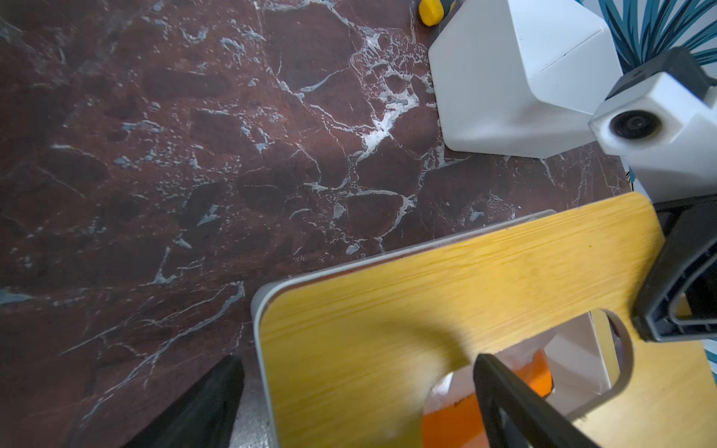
1. Is there a yellow wooden lid in view?
Yes
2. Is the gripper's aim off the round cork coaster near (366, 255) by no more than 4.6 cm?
The camera can't see the round cork coaster from here.
